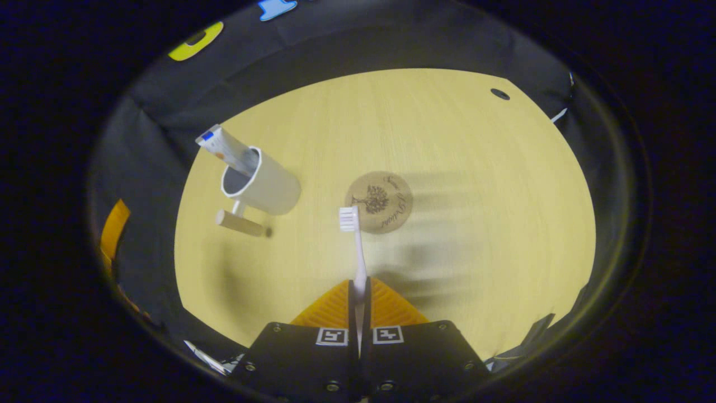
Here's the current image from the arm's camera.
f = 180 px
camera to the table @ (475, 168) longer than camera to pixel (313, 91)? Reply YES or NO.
NO

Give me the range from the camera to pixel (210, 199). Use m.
0.411 m

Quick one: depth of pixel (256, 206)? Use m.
0.240 m

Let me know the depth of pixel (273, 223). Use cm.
31.1 cm

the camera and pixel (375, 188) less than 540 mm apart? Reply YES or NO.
YES

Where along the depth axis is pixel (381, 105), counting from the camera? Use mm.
324 mm

